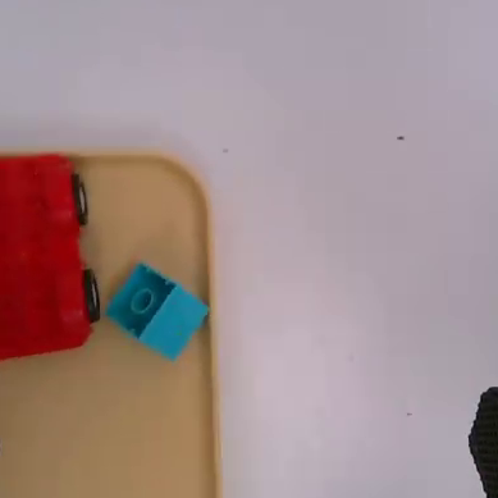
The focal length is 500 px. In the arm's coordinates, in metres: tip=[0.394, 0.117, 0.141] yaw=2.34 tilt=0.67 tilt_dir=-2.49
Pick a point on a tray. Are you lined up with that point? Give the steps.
Tray: at (108, 425)
Where the gripper would land if lowered straight down: (204, 372)
Offset right in the image ≈ -0.048 m
Offset up in the image ≈ -0.026 m
Image right, in the arm's axes = (cos(yaw), sin(yaw)) = (cos(2.34), sin(2.34)) = (-0.696, 0.718)
Image up, in the arm's axes = (-sin(yaw), cos(yaw)) = (-0.718, -0.696)
Move = offset right × image right + offset up × image up = -0.048 × (-0.696, 0.718) + (-0.026) × (-0.718, -0.696) = (0.052, -0.016) m
Goal = tip + move = (0.394, 0.117) + (0.052, -0.016) = (0.446, 0.101) m
Length of the move = √(0.052² + (-0.016)²) = 0.054 m
Lined up (within 0.02 m)? 0.054 ≥ 0.02, so no
